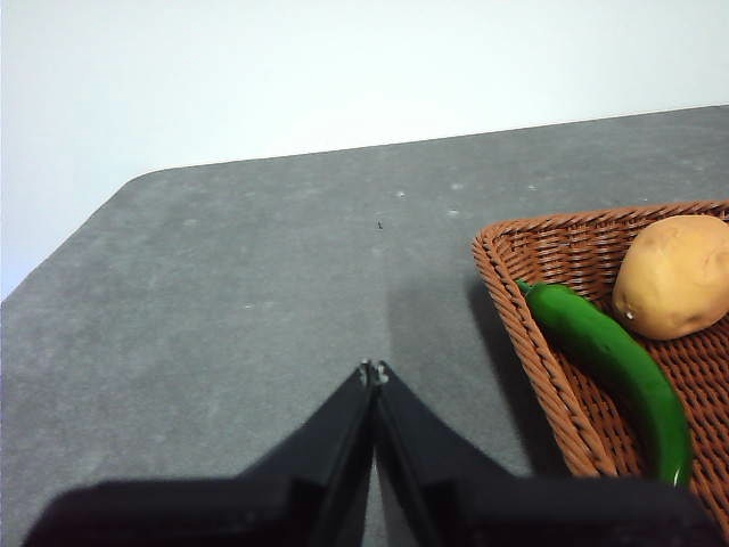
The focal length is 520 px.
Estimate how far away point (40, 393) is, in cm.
34.5
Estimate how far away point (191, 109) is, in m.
0.72
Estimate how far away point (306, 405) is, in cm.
31.1
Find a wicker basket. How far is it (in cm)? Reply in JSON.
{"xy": [513, 286], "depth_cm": 29.2}
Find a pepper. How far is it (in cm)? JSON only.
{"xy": [615, 359], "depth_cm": 26.3}
